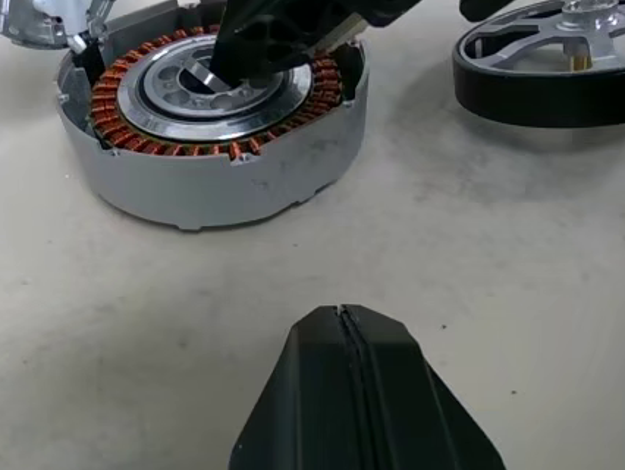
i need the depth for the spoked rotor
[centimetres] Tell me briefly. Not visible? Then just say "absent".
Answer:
Roughly 16.8 centimetres.
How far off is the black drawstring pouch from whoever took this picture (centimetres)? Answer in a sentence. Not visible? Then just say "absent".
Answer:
absent
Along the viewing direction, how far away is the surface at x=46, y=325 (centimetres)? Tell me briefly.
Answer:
About 14.4 centimetres from the camera.
